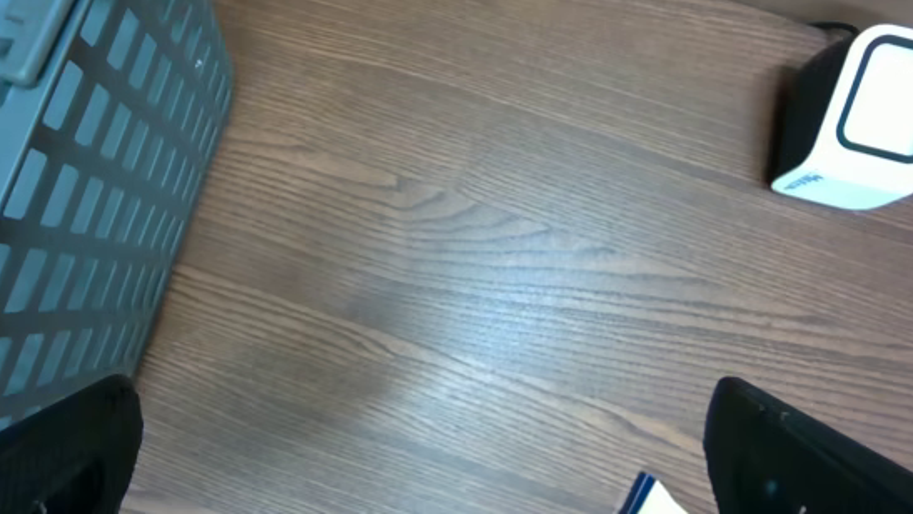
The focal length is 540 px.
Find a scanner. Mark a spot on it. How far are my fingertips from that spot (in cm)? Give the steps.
Where the fingertips would meet: at (409, 407), depth ≈ 9.5 cm
Scanner: at (863, 124), depth ≈ 40.0 cm
Forward = object depth − fingertip depth = 40.0 − 9.5 = 30.5 cm
Right of the fingertips ≈ 33.6 cm
Down from the fingertips ≈ -10.2 cm
Straight-line distance = √(forward² + right² + down²) = √(30.5² + 33.6² + (-10.2)²) = 46.5 cm
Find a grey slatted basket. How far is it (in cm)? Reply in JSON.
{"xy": [29, 199], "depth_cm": 20.3}
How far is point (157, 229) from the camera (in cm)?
33.8
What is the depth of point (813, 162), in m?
0.408
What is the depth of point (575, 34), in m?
0.481
